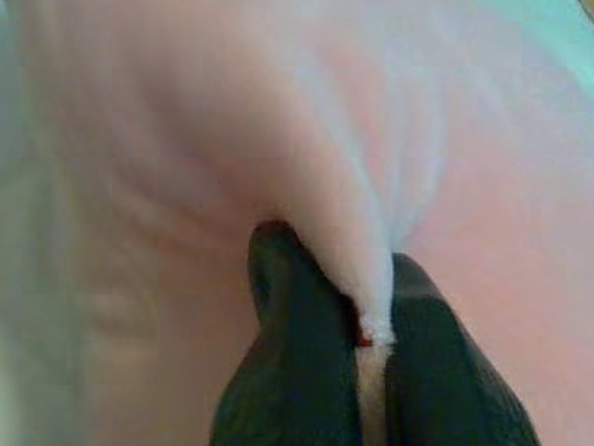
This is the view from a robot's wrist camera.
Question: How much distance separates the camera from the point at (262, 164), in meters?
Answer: 0.086

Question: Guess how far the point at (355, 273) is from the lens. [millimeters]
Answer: 73

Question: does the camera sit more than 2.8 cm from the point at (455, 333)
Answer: yes

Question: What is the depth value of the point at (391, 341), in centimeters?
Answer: 6.9

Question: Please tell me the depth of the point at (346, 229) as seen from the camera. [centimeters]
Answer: 7.5

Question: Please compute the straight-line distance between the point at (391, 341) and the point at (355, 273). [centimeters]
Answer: 0.9

